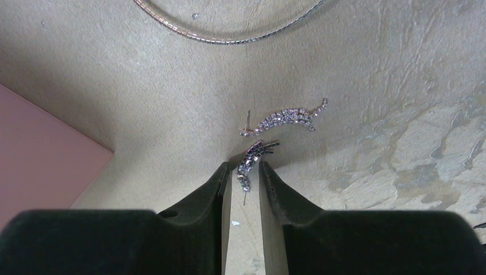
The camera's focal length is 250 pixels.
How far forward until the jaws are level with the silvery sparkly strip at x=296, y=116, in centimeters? 0.9 cm
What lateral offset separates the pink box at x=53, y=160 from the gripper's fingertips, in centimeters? left by 9.7 cm
